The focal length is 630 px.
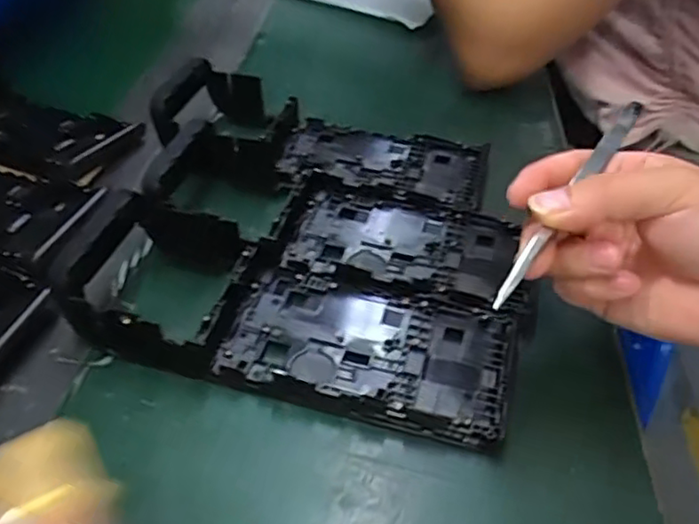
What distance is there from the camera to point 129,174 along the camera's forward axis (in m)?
0.416

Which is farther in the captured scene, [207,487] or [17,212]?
[17,212]

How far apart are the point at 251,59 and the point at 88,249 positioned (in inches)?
12.69

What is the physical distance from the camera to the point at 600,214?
0.254 m

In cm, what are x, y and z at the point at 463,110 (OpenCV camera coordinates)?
(9.0, -12.0, 50.5)

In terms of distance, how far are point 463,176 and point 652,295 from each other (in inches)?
6.91

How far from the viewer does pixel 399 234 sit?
1.227 feet

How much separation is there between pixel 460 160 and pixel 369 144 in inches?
2.55

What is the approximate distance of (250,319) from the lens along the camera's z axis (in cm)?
32.0

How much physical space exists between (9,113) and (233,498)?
1.170 feet

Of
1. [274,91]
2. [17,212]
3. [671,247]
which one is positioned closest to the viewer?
[671,247]

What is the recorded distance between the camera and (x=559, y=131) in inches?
18.81

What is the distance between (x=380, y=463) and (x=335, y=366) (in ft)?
0.168

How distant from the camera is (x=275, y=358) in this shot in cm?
30.4

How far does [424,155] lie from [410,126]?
85 mm

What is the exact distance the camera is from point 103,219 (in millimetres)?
311

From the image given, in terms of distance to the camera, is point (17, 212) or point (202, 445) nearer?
point (202, 445)

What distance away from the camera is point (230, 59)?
55.4 cm

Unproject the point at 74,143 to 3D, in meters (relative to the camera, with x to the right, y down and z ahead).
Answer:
(-0.191, -0.082, 0.429)

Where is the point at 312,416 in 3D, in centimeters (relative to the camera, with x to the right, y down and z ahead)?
(-1.7, 7.1, 29.2)

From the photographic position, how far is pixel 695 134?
2.079 ft

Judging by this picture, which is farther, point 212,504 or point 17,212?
point 17,212

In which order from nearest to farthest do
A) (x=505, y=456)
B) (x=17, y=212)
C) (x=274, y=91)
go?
(x=505, y=456) < (x=17, y=212) < (x=274, y=91)
